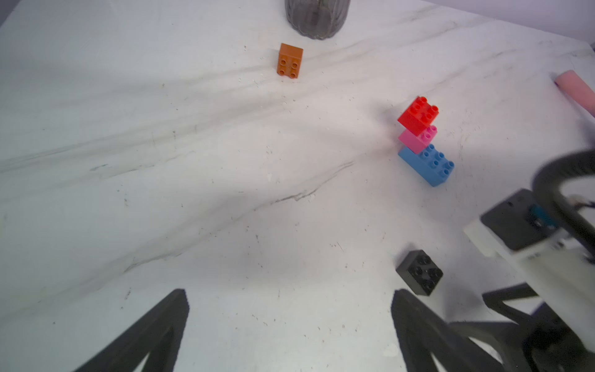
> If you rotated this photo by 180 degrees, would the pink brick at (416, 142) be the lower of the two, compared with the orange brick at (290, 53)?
No.
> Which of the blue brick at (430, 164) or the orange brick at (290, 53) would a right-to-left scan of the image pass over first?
The blue brick.
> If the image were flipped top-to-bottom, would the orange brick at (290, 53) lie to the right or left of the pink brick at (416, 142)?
Left.
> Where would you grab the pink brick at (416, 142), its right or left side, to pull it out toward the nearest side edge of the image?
Right.
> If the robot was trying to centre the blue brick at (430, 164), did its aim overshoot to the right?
No.
